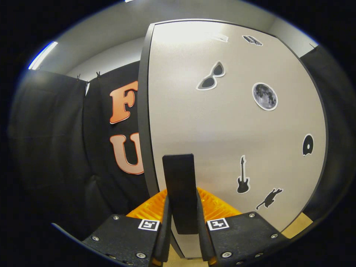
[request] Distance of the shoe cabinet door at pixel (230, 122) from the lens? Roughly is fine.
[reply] That's 14 cm.
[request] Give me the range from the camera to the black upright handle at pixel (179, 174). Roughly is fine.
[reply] I'd say 11 cm.
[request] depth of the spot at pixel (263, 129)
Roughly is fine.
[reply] 13 cm or so.
